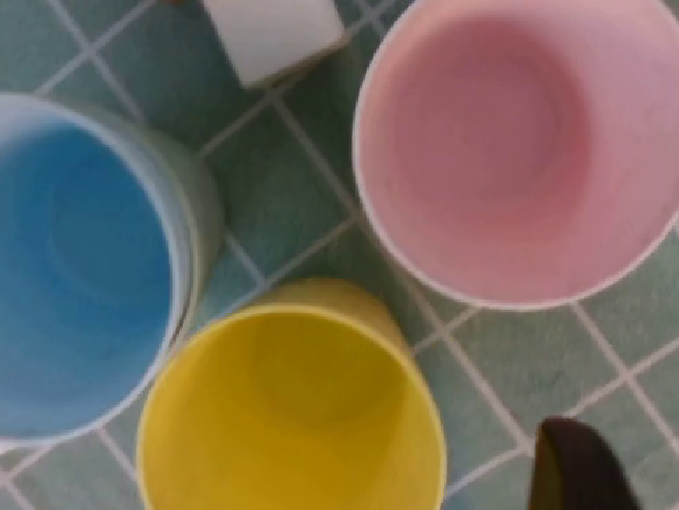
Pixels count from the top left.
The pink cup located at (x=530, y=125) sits 25.9 centimetres from the camera.
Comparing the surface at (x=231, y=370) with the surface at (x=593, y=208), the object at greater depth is the surface at (x=231, y=370).
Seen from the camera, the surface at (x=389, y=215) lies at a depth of 21.9 centimetres.
